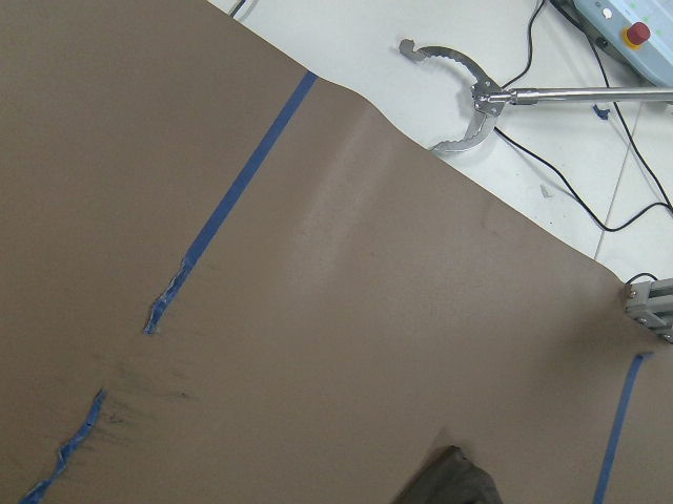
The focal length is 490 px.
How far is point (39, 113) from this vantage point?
1.149ft

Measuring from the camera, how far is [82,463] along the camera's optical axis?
30.9 cm

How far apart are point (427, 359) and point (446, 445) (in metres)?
0.07

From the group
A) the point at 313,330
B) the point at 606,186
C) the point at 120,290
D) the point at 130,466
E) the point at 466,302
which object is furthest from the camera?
the point at 606,186

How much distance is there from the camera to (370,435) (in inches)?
14.61

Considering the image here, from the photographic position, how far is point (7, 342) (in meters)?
0.31

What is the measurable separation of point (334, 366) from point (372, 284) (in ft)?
0.24

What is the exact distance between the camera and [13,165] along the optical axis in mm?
337

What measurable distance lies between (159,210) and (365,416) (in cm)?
21.9

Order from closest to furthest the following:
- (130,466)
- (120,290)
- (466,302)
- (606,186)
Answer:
(130,466), (120,290), (466,302), (606,186)

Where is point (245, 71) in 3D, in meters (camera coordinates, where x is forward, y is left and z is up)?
(0.408, 0.076, 0.153)

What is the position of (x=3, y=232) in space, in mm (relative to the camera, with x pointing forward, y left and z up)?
(326, 223, 15)

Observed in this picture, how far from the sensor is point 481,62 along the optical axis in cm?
63.1

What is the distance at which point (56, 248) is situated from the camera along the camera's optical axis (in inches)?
13.12

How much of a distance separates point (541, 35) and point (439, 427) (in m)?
0.57

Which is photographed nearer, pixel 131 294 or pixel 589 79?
pixel 131 294

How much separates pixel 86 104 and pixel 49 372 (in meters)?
0.19

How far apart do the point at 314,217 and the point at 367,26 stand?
0.31m

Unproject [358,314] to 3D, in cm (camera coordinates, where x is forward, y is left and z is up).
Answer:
(39.0, -1.7, -4.8)

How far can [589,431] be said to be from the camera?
432mm

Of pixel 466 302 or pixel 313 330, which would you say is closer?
pixel 313 330

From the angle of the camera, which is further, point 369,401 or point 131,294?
point 369,401

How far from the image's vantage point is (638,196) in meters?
0.67
